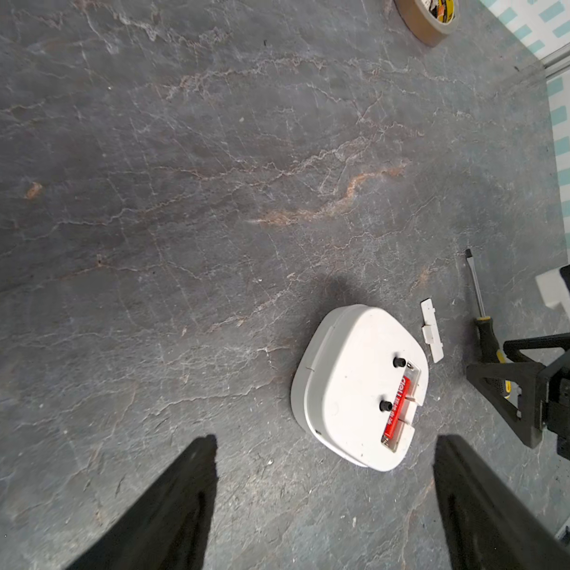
the brown tape roll at pixel column 429, row 30 horizontal offset from tool tip (m; count left as positive): -0.117
the screwdriver at pixel column 483, row 321 horizontal offset from tool tip (m; use signs: + is left): -0.180
the brown tape roll at pixel column 429, row 30 vertical displacement from end effector boresight, wrist camera (m; use signs: + is down): -0.155
